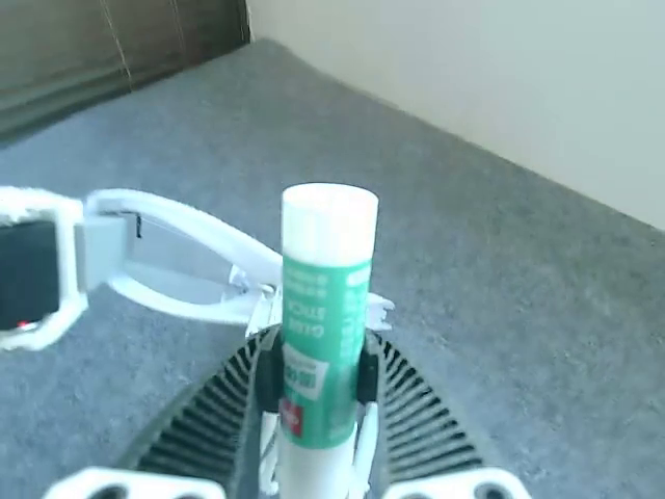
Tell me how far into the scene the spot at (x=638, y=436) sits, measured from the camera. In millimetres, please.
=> Approximately 305 millimetres.
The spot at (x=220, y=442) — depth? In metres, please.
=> Approximately 0.088 metres.
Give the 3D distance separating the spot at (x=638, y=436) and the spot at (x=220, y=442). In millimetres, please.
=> Approximately 316 millimetres.
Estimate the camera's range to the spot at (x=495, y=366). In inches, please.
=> Approximately 13.4 inches.
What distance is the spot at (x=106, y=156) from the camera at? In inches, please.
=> Approximately 19.8 inches.
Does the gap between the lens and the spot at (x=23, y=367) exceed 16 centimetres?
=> Yes.
